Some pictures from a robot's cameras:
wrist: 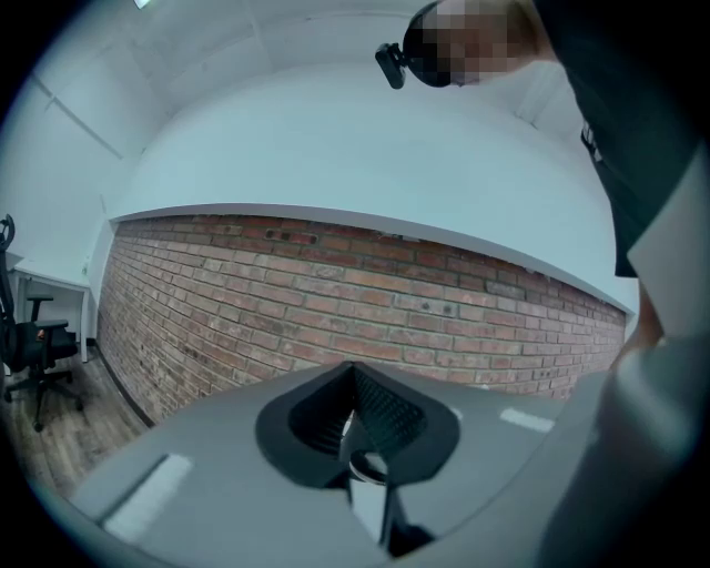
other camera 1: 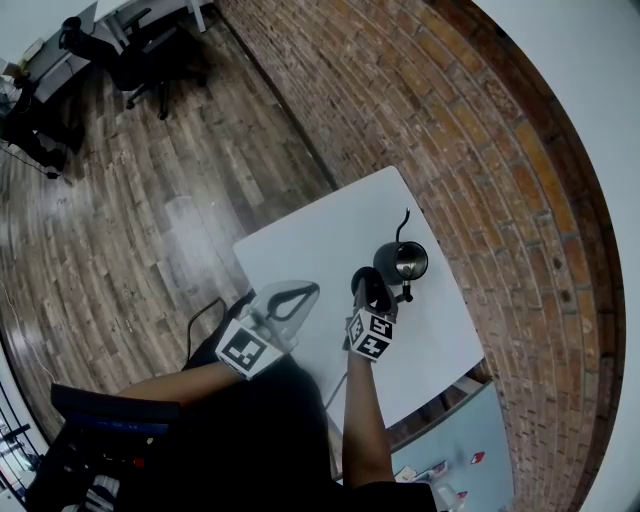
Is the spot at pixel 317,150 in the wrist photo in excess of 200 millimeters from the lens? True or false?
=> true
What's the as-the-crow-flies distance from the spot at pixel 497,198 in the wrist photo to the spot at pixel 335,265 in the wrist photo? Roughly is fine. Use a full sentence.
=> The spot at pixel 497,198 in the wrist photo and the spot at pixel 335,265 in the wrist photo sit about 657 millimeters from each other.
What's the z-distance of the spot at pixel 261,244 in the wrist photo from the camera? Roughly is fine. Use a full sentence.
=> The distance from the camera to the spot at pixel 261,244 in the wrist photo is 616 millimeters.
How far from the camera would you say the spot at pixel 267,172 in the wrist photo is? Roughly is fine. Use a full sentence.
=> The camera sees the spot at pixel 267,172 in the wrist photo at a depth of 517 millimeters.
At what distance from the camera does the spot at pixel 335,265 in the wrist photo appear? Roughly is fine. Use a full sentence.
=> The spot at pixel 335,265 in the wrist photo sits 586 millimeters from the camera.
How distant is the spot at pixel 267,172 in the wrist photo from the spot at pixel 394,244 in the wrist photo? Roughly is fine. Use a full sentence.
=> As the crow flies, the spot at pixel 394,244 in the wrist photo to the spot at pixel 267,172 in the wrist photo is 545 millimeters.
